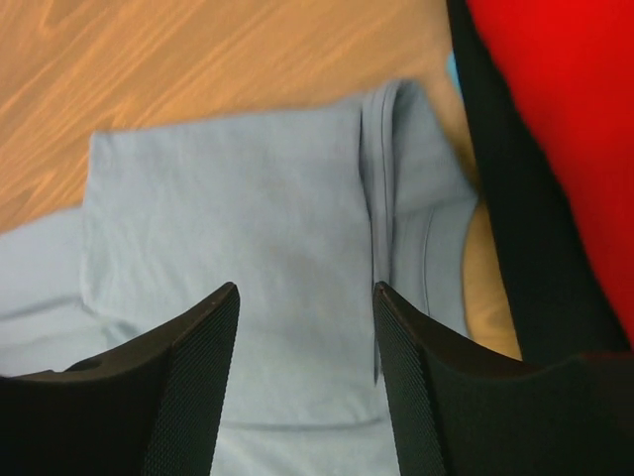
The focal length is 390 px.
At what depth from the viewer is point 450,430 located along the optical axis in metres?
0.064

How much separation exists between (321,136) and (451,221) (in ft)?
0.260

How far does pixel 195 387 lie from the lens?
0.099m

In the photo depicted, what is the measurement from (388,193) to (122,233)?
0.625 feet

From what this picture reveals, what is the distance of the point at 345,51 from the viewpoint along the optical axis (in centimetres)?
18.9

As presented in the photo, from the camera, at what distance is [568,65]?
0.338ft

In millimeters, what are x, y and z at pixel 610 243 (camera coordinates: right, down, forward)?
(85, 1, 112)

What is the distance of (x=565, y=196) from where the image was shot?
5.32 inches

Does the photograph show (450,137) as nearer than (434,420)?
No

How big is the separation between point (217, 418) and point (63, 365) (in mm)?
309

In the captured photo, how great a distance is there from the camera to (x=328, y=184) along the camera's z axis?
0.210 metres

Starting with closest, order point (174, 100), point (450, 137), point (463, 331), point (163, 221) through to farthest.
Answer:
point (450, 137), point (463, 331), point (174, 100), point (163, 221)

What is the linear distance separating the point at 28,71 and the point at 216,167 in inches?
6.42

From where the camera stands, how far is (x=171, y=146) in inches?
9.39

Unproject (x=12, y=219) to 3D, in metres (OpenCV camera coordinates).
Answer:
(-0.255, -0.017, 0.319)

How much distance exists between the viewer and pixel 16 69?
27.1 cm

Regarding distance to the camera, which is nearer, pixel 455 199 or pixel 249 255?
pixel 455 199

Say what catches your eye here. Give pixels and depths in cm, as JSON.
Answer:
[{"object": "red shirt", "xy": [555, 120], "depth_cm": 11.1}]
